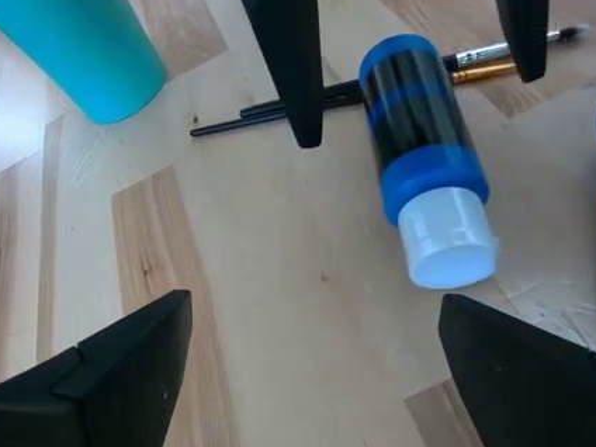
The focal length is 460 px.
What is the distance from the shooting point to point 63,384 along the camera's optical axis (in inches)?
2.36

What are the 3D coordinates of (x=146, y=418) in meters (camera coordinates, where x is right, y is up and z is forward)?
(-0.027, -0.034, 0.078)

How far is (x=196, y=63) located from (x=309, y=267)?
0.172 m

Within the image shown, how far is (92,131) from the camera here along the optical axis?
0.276 meters

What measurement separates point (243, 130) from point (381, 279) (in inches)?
4.39

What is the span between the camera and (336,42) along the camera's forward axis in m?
0.249

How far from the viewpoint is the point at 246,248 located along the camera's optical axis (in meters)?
0.189

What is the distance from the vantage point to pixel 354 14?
259 mm

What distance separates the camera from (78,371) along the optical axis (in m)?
0.064

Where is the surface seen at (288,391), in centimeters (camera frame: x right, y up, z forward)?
(-0.3, -5.6, 15.0)

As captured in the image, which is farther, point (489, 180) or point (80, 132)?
point (80, 132)

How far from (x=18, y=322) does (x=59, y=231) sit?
0.051m

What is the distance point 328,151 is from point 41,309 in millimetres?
151

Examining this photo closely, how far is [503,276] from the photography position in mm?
151

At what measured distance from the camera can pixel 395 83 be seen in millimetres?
159

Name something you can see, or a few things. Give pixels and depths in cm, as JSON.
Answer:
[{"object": "thin brush", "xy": [262, 108], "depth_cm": 23.3}]

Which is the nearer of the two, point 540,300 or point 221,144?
point 540,300

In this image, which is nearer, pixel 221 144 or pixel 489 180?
pixel 489 180
